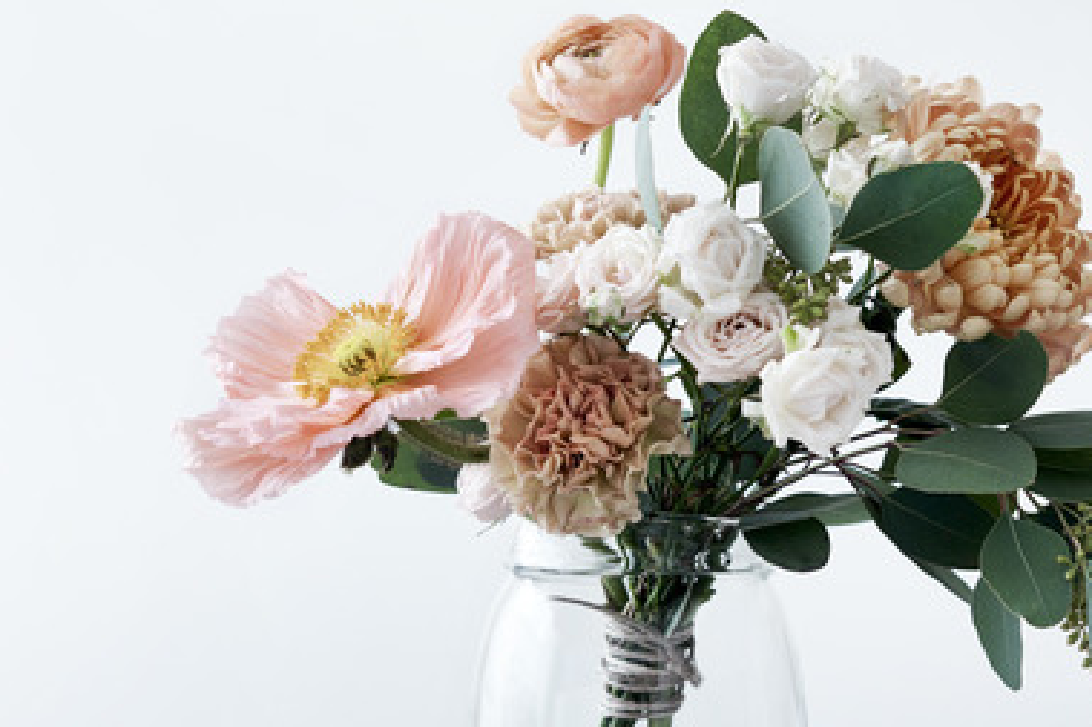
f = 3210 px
1. What's the end-to-end length of the vase rim at (642, 550)? Roughly is fine.
I'd guess 8 centimetres.
